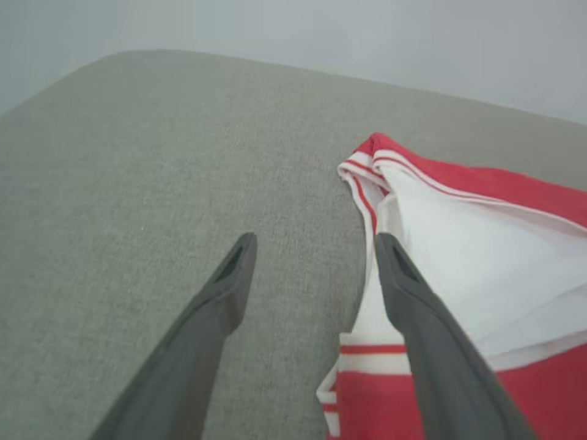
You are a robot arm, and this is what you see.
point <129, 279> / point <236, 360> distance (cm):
6.8
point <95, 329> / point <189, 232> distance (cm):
6.2
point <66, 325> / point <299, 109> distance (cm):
22.8
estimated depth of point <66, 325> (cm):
13.9
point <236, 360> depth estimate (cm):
13.4
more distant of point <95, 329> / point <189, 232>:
point <189, 232>
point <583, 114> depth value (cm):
53.1
